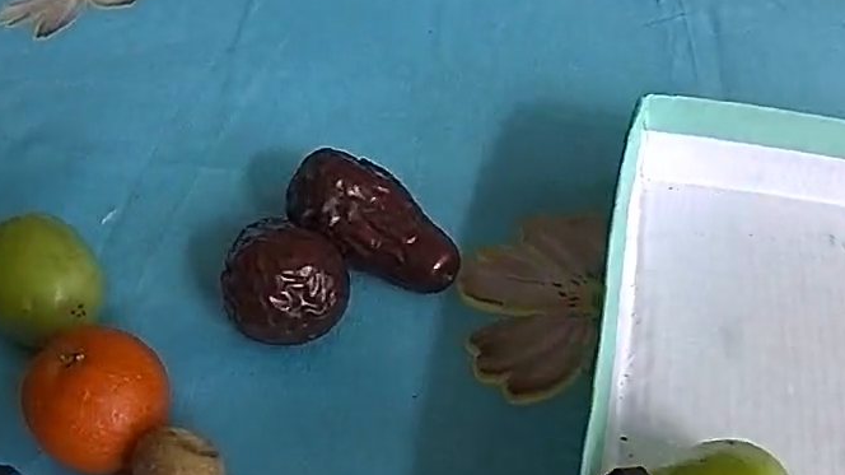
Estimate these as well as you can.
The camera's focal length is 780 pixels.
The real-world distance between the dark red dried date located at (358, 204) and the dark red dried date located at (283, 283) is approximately 34 mm.
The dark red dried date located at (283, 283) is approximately 34 mm in width.
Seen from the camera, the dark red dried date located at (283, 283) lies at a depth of 201 mm.
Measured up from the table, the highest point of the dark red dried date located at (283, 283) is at 23 mm.
